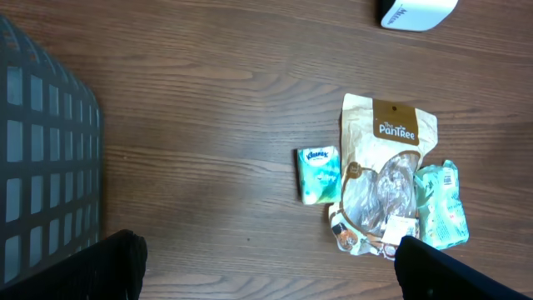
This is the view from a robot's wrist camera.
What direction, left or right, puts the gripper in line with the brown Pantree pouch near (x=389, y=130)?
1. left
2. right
2
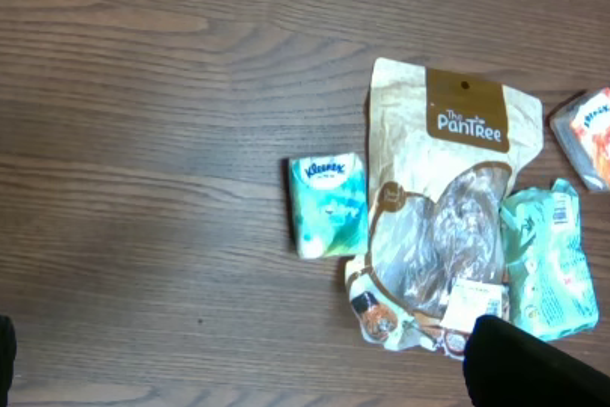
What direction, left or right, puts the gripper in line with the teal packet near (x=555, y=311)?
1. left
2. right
2
